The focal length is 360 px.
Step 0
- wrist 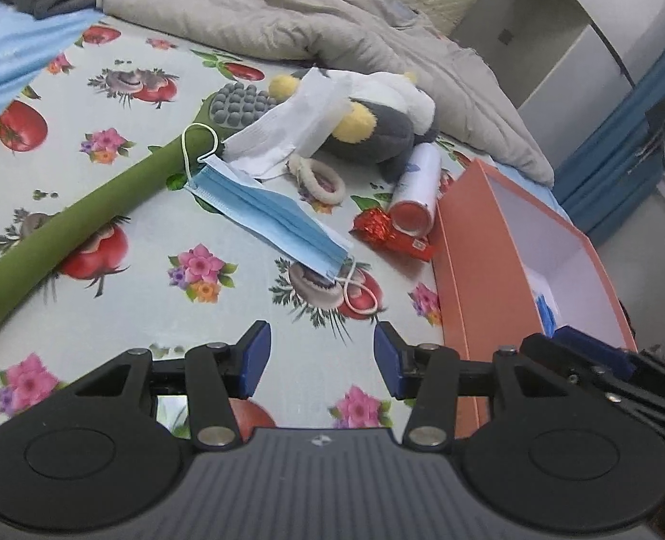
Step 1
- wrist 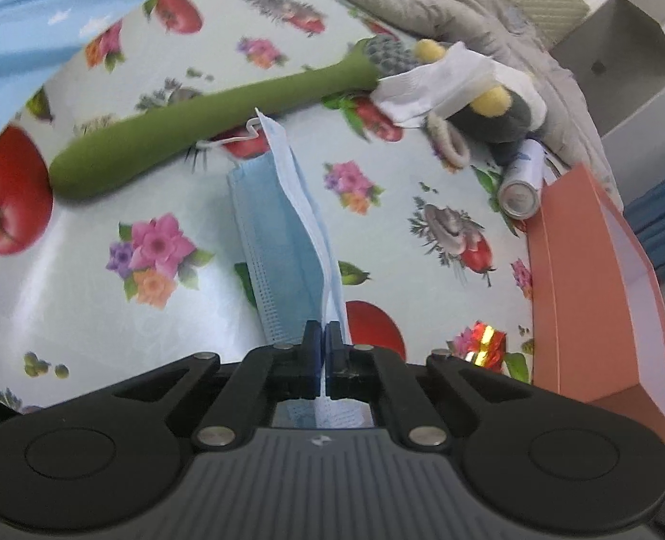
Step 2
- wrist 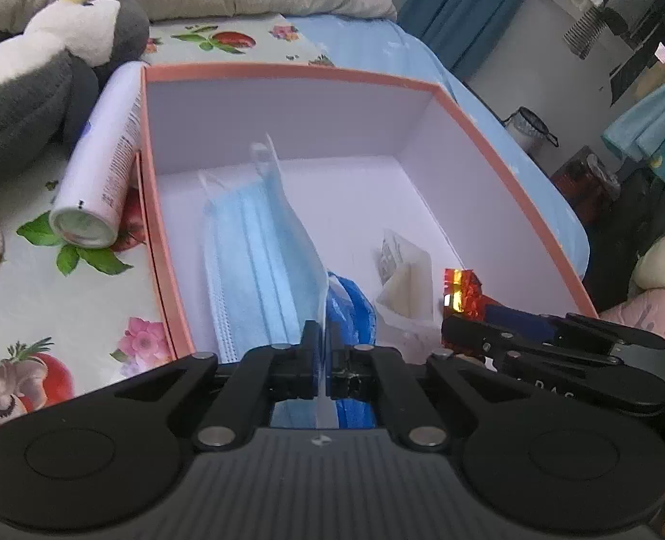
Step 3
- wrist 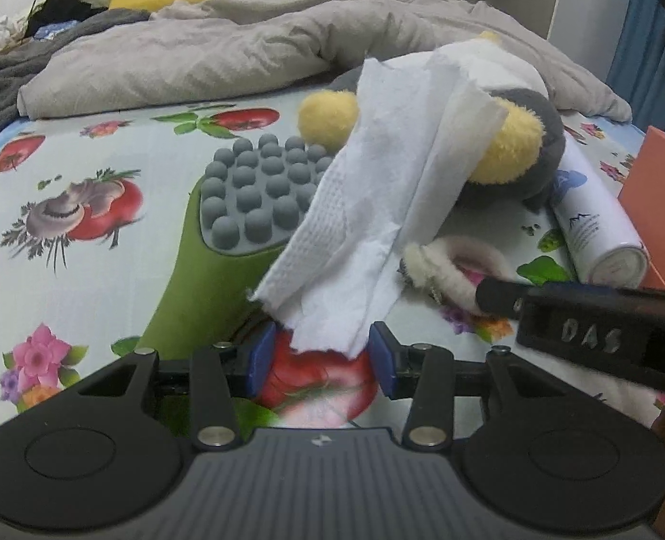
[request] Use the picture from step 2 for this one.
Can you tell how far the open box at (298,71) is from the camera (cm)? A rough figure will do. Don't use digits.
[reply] twenty-six centimetres
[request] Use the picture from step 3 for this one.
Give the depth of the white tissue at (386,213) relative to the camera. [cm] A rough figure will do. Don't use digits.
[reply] twenty centimetres
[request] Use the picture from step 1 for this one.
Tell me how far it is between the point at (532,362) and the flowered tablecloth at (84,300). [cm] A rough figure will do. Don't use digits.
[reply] forty centimetres
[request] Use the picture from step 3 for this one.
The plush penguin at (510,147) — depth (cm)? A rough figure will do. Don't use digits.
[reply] fifteen centimetres
